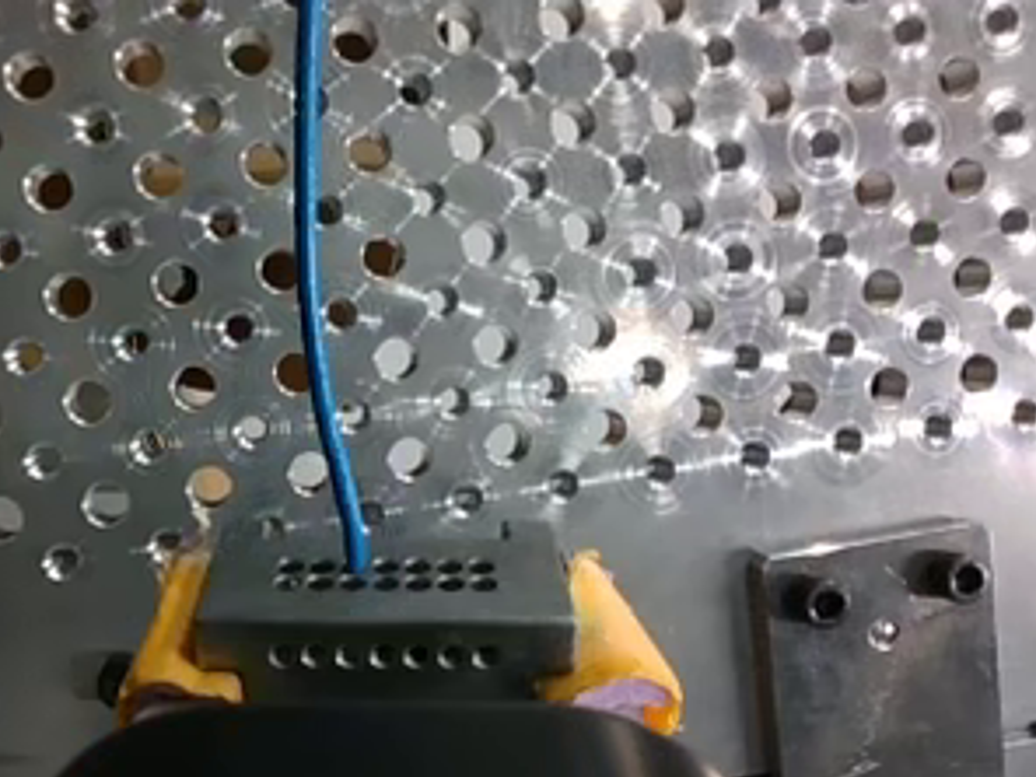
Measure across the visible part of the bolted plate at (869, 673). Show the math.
Actual size ≈ 5.0 cm
Opposite edges: (761, 693), (995, 676)
Size in pixels = √((995 - 761)² + (693 - 676)²) = 235 px
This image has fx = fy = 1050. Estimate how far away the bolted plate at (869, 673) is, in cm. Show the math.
Depth = focal length · actual size / size in pixels = 1050 · 5.0 / 235 = 22.3 cm
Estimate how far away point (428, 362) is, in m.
0.207
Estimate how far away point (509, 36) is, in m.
0.202
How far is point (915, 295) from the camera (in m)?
0.217
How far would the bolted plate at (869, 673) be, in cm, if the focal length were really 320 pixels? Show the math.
Depth = focal length · actual size / size in pixels = 320 · 5.0 / 235 = 6.8 cm
